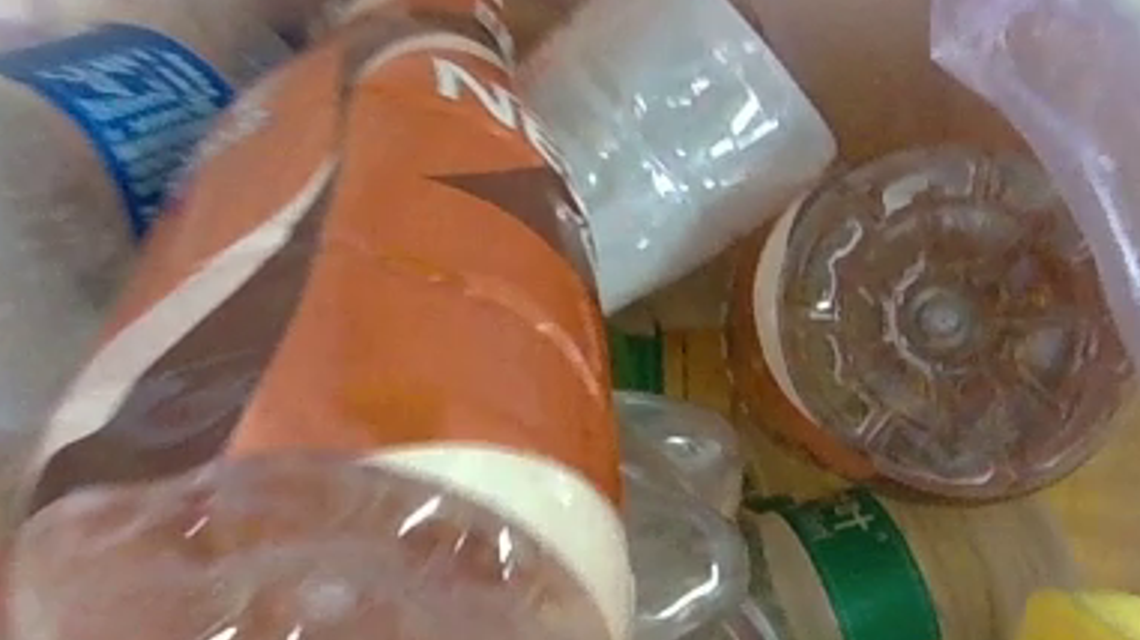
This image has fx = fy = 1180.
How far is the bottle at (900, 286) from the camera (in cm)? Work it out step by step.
Real size ≈ 5.4 cm
Opposite edges: (860, 169), (973, 500)
Size in the image = √((973 - 860)² + (500 - 169)²) = 350 px
Distance = focal length · real size / size in the image = 1180 · 5.4 / 350 = 18.2 cm
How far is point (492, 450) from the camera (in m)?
0.099
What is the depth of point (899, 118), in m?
0.205
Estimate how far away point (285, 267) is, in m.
0.114
